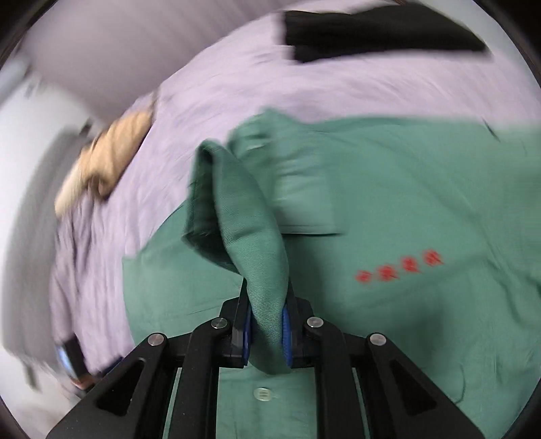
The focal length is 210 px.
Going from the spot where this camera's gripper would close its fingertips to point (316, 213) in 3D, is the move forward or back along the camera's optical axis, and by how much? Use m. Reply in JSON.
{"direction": "forward", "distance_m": 0.039}

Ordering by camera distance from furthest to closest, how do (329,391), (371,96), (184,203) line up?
1. (184,203)
2. (371,96)
3. (329,391)

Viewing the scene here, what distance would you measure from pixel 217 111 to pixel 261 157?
0.242m

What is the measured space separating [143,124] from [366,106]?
74.9 centimetres

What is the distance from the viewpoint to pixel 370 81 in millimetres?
199

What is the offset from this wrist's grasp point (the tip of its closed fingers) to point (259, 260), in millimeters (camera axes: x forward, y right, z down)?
(-28, -4, -20)

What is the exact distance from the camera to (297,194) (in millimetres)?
179

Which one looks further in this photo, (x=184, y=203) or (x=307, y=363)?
(x=184, y=203)

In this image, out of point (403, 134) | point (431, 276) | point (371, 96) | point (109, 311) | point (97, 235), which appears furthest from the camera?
point (97, 235)

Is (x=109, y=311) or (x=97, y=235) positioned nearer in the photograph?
(x=109, y=311)

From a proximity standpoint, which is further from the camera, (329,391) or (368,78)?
(368,78)

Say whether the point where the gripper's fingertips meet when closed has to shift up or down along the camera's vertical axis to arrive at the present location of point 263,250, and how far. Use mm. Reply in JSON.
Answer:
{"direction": "up", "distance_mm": 25}

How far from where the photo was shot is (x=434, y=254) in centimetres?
12.1

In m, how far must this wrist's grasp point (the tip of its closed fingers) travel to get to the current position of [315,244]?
0.055

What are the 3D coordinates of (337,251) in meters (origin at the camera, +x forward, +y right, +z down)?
(0.154, 0.056, 0.018)

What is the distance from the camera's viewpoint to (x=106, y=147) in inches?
21.95

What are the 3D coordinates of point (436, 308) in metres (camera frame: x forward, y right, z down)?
(0.108, 0.128, 0.060)

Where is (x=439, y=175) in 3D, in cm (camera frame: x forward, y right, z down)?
(13.1, 15.3, -4.6)

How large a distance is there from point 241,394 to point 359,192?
219 millimetres

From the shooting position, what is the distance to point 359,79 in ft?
0.681

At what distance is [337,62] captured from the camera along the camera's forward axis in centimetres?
24.7

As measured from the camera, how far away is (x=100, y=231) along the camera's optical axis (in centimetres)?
53.5

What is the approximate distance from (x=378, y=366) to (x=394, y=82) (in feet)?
0.985

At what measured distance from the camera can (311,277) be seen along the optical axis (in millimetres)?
151

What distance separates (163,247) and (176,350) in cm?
24.6

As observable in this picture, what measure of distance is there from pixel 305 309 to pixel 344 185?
4.84 inches

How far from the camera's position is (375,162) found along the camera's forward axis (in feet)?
0.546
